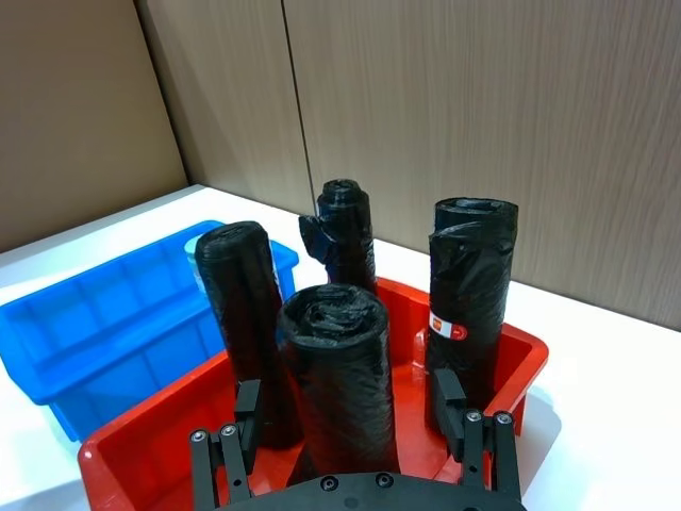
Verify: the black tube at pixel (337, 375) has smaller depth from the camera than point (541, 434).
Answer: Yes
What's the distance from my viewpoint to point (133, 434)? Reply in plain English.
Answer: Looks like 253 millimetres.
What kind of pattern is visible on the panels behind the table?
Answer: The panels have a fine, streaked wood-grain pattern.
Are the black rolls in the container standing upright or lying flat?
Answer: Standing upright
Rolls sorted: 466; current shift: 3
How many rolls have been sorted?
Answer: A total of 466 rolls have been sorted.
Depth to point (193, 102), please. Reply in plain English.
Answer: Roughly 758 millimetres from the viewpoint.
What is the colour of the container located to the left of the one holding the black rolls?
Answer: The container on the left is blue.
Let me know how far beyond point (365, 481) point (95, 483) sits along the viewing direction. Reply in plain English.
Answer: That's about 104 millimetres.
